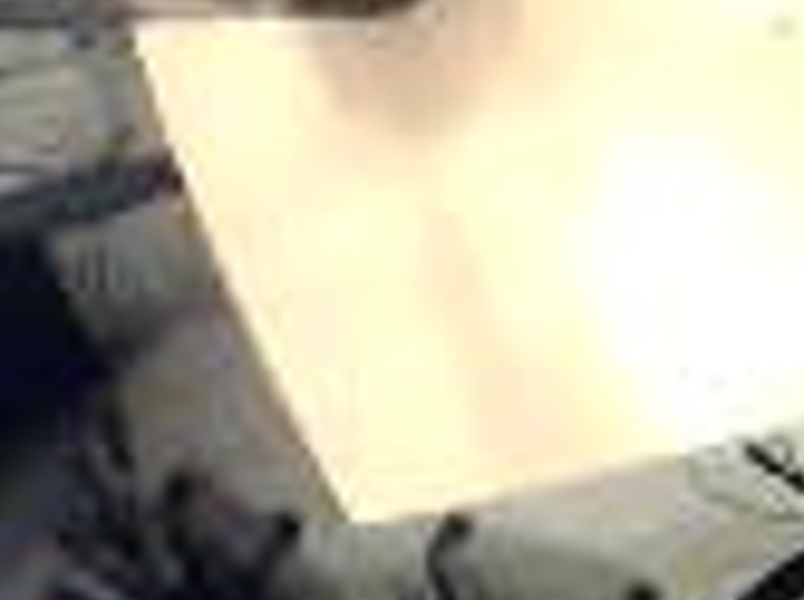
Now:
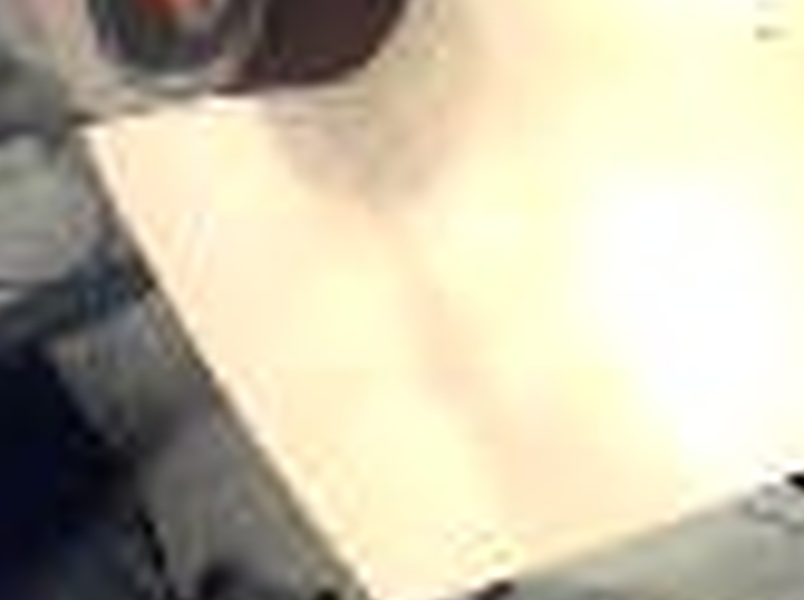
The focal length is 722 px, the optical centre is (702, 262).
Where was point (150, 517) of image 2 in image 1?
[122, 420]
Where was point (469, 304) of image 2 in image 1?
[477, 240]
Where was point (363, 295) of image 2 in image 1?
[377, 219]
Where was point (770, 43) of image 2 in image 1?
[781, 37]
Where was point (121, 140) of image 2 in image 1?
[168, 44]
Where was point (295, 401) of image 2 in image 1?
[297, 312]
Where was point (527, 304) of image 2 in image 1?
[531, 247]
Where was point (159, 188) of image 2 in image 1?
[199, 95]
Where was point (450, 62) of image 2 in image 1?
[493, 12]
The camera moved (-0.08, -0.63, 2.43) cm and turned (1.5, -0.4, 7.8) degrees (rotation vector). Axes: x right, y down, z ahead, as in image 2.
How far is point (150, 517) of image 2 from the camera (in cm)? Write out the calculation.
Same point in image 1: (122, 420)
Lens distortion: too large to triangulate
Depth by eye ≈ 143.9 cm
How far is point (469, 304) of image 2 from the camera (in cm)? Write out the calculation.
Same point in image 1: (477, 240)
Lens distortion: small
Without the rotation = (477, 240) rotated by (-1.5, 0.4, -7.8) degrees = (483, 289)
Shift in y = 289 − 304 = -15 px
Pixels from centre = 289 − 262 = 27 px
Depth = (focal length × move down − pixels from centre × move ahead) / shift = (722 × (-0.63) − 27 × 2.43) / (-15) = (-454.86 − 65.61) / (-15) = -520.47 / (-15) = 34.7 cm
